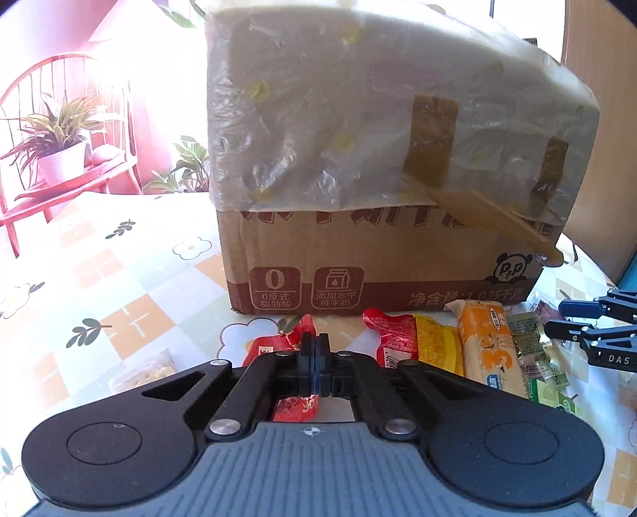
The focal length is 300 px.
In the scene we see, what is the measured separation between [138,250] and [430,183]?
0.970 feet

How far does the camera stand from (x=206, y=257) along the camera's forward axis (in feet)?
0.947

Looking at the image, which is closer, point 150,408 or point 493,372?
point 150,408

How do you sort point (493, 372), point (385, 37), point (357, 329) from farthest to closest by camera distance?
point (357, 329), point (493, 372), point (385, 37)

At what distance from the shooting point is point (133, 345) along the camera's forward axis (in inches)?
7.80

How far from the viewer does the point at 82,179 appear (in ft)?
1.890

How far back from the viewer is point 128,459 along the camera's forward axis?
43 mm

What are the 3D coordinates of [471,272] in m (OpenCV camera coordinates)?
(0.128, 0.003, 0.217)

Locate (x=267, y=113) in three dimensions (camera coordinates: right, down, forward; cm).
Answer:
(-2.3, -7.9, 13.5)

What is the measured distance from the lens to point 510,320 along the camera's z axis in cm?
23.0

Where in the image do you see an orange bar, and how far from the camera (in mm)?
[490,346], 181 mm

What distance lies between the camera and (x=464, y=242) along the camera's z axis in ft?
0.648

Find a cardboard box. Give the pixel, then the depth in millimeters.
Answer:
(382,255), 199 millimeters

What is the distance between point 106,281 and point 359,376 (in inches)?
10.86

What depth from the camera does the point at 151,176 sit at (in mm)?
759

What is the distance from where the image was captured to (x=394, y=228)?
0.612ft

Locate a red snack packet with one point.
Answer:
(279, 346)

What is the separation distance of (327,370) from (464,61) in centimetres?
16.5

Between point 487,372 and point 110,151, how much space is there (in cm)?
88.0

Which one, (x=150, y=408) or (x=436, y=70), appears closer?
(x=150, y=408)
